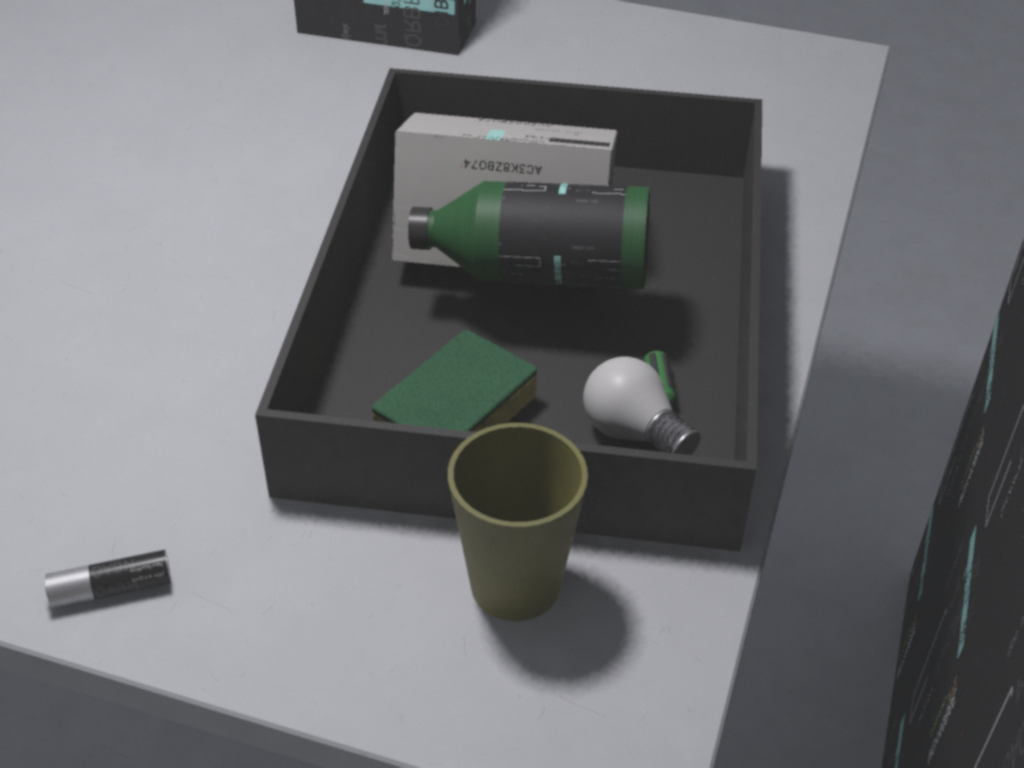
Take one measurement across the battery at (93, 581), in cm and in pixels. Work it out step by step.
Actual size ≈ 7.2 cm
Edges: (45, 591), (169, 566)
Size in the image = √((169 - 45)² + (591 - 566)²) = 126 px
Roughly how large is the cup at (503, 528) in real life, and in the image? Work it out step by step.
Actual size ≈ 11.4 cm
Edges: (484, 609), (530, 424)
Size in the image = √((530 - 484)² + (609 - 424)²) = 191 px
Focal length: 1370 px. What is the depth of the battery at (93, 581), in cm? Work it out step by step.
Distance from the camera = focal length · actual size / size in the image = 1370 · 7.2 / 126 = 78.3 cm
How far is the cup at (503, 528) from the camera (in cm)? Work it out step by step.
Distance from the camera = focal length · actual size / size in the image = 1370 · 11.4 / 191 = 81.8 cm
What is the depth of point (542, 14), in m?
1.33
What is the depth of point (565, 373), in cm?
95.9
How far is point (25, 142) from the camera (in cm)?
116.1
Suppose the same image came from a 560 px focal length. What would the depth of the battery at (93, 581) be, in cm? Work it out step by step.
Distance from the camera = focal length · actual size / size in the image = 560 · 7.2 / 126 = 32.0 cm
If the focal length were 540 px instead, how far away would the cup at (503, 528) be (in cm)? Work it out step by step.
Distance from the camera = focal length · actual size / size in the image = 540 · 11.4 / 191 = 32.2 cm
